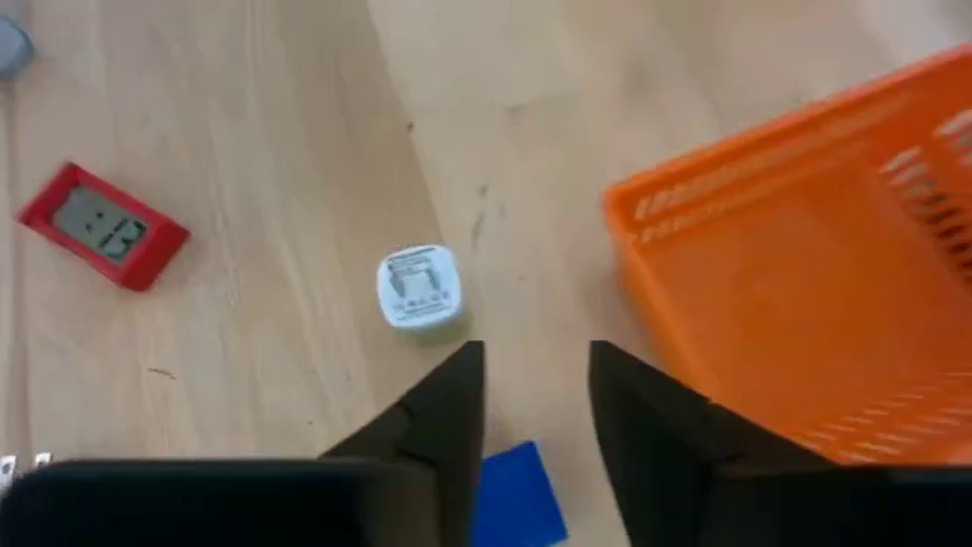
| the orange tray near (790, 289) camera distance (centimetres) | 20.2 |
| lateral move to align with the orange tray near (790, 289) (centimetres; count right as positive) | +11.6 |
| lateral correction for the white-green plug near (418, 286) | left |
| the white-green plug near (418, 286) offset from the fingertips along pointing direction (centimetres) | 7.0 |
